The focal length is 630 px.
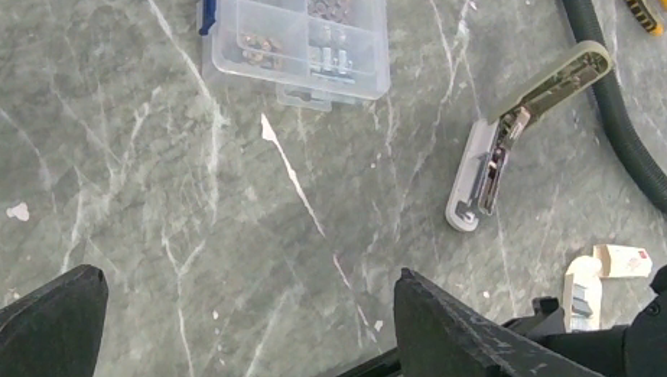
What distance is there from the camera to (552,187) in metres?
0.598

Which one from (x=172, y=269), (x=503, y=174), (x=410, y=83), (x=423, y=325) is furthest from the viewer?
(x=503, y=174)

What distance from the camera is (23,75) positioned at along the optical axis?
36.7cm

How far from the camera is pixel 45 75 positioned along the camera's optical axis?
1.228 feet

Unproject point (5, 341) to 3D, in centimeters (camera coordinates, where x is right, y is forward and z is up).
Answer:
(-5.0, 9.0, -2.3)

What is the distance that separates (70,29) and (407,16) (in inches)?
11.29

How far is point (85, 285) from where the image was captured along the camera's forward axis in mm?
129

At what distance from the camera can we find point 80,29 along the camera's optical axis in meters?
0.392

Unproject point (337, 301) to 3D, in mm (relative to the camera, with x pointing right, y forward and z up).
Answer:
(2, 450, -81)

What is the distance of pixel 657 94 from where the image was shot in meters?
0.726

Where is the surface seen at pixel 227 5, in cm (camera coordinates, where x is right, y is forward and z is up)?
(-7.1, 40.9, 12.1)

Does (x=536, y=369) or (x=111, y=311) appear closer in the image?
(x=536, y=369)

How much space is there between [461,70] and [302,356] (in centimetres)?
29.5

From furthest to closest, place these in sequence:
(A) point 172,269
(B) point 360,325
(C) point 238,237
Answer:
(B) point 360,325 → (C) point 238,237 → (A) point 172,269

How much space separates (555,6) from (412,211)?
1.002 ft

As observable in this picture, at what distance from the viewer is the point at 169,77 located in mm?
419

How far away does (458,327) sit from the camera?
4.11 inches

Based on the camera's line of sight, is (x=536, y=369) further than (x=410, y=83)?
No

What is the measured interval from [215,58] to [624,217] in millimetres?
452

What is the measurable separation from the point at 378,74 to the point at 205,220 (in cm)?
16.5

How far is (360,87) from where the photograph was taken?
453mm

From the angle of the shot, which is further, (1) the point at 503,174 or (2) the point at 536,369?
(1) the point at 503,174

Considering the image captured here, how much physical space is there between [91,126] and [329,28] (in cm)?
18.2
